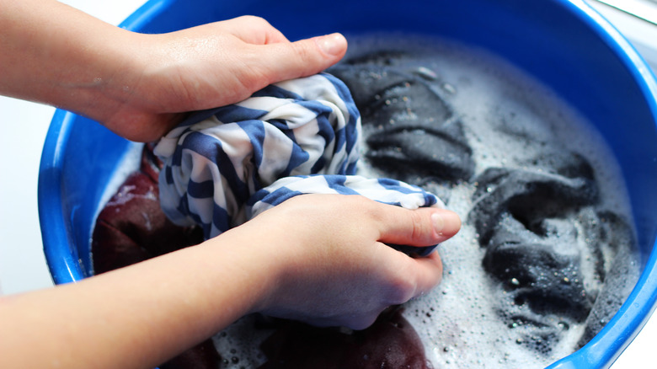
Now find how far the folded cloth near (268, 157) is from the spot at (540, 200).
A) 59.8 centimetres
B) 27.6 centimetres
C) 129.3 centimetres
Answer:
B)
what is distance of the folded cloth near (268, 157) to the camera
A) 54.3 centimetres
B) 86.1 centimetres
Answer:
A)
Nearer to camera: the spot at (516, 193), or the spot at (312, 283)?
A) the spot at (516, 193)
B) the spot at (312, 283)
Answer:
B)
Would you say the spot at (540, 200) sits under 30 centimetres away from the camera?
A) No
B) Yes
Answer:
A)
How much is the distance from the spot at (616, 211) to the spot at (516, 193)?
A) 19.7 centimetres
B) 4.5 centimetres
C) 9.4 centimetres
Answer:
C)
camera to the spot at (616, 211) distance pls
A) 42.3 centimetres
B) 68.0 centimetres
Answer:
B)
